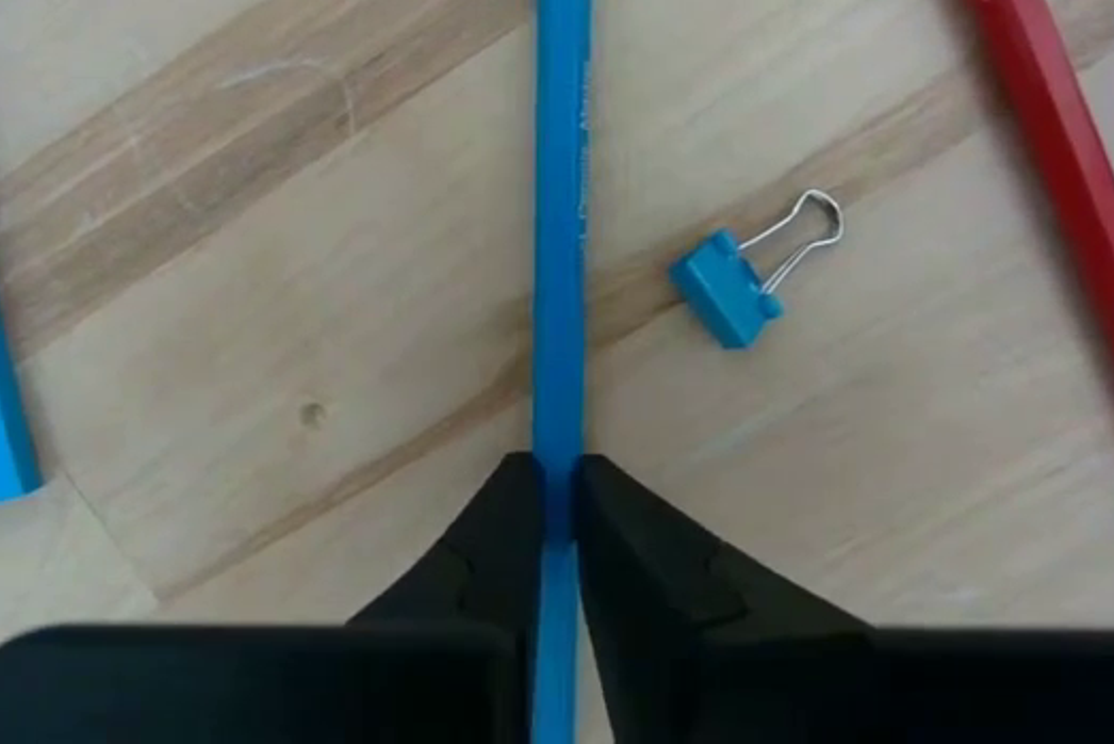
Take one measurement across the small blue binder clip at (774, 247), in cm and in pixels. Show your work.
Real size: about 2.5 cm
Opposite edges: (699, 316), (829, 198)
Apparent size = sqrt((829 - 699)^2 + (316 - 198)^2) = 176 px
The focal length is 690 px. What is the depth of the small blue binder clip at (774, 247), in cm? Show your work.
Depth = focal length * real size / apparent size = 690 * 2.5 / 176 = 9.8 cm
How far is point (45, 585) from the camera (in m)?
0.12
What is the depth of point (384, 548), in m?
0.11
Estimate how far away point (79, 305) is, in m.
0.11
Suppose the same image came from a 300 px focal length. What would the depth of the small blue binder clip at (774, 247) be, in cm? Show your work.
Depth = focal length * real size / apparent size = 300 * 2.5 / 176 = 4.3 cm
